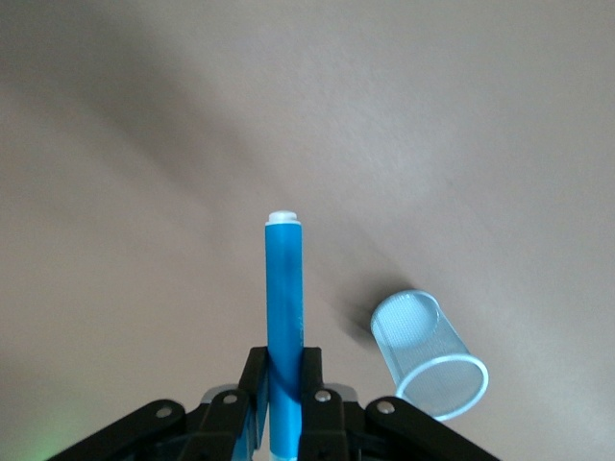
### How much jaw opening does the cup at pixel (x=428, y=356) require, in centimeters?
around 7.5 cm

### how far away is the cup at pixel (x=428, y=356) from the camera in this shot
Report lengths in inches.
around 12.7 in

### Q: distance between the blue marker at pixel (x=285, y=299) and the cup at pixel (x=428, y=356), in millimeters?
around 225 mm

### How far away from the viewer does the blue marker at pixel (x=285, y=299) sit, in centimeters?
around 14.7 cm

